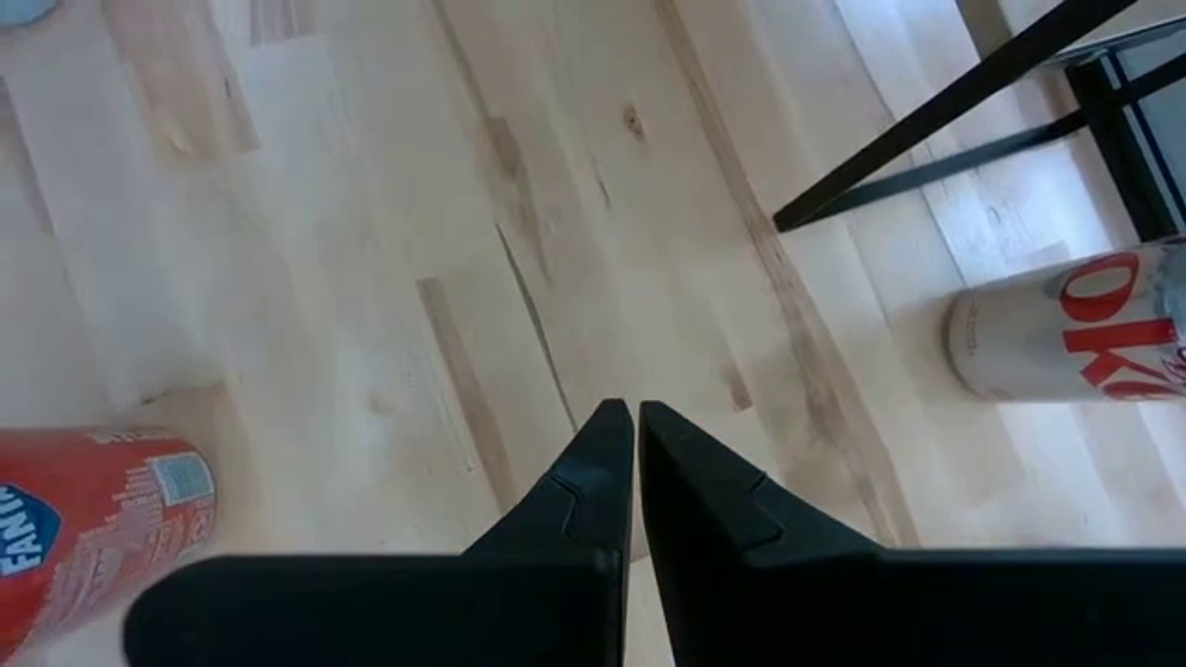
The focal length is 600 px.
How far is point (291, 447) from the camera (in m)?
0.254
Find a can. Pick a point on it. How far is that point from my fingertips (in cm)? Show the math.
Where the fingertips would meet: at (647, 430), depth ≈ 10.9 cm
Can: at (1064, 334), depth ≈ 25.1 cm
Forward = object depth - fingertip depth = 25.1 - 10.9 = 14.2 cm
Right of the fingertips ≈ 19.0 cm
Down from the fingertips ≈ -1.6 cm
Total distance = sqrt(forward^2 + right^2 + down^2) = sqrt(14.2^2 + 19.0^2 + (-1.6)^2) = 23.8 cm
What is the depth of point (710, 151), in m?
0.311
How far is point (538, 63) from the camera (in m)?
0.300
